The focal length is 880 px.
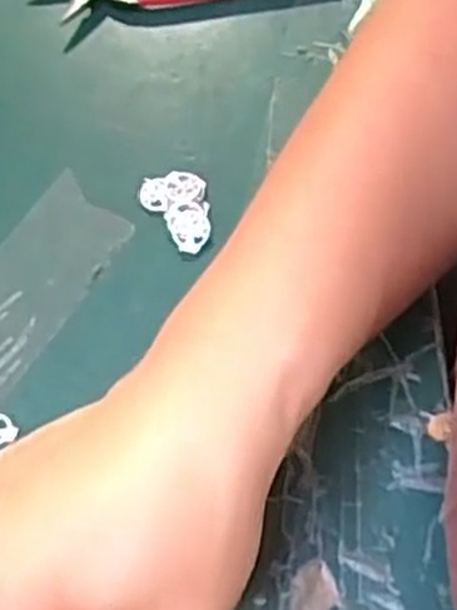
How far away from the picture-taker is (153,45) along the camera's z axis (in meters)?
0.39

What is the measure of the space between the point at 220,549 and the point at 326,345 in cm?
5.9

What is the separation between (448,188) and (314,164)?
40 millimetres

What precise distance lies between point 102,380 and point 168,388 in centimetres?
8.4

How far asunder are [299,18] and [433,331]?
0.16 meters

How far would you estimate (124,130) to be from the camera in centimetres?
36.5

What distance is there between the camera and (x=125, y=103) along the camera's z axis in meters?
0.37

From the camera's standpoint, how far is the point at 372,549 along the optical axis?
28.3 cm

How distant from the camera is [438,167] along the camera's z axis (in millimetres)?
251

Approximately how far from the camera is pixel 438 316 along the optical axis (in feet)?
1.04

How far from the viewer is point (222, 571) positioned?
21.8 centimetres

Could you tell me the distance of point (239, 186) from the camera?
347 millimetres

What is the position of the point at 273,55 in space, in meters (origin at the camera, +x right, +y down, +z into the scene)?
(0.020, -0.111, 0.381)

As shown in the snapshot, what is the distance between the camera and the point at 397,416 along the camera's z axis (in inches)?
11.90

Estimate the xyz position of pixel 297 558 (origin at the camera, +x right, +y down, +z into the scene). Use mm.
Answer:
(22, 78, 283)

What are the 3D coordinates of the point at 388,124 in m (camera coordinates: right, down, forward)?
(0.047, -0.053, 0.250)
